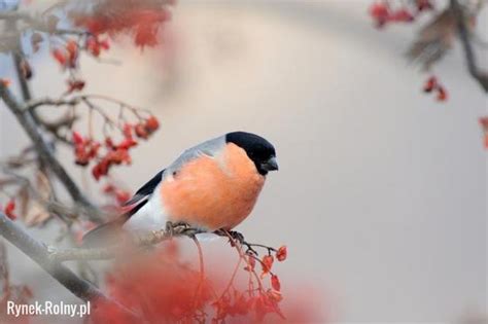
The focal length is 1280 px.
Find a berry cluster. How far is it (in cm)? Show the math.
Pixel: (111, 147)
Opposite edges: (76, 163), (159, 126)
Apparent span = √((159 − 76)² + (163 − 126)²) = 91 px
Physical span ≈ 6.2 cm
Depth = focal length × physical span / apparent span = 1280 × 6.2 / 91 = 87.2 cm
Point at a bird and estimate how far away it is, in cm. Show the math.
Pixel: (199, 188)
Opposite edges: (83, 244), (275, 151)
Apparent span = √((275 − 83)² + (244 − 151)²) = 213 px
Physical span ≈ 14.8 cm
Depth = focal length × physical span / apparent span = 1280 × 14.8 / 213 = 88.9 cm
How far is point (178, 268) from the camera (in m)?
0.833
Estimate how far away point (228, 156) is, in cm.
89.3
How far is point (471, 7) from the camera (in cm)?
88.9
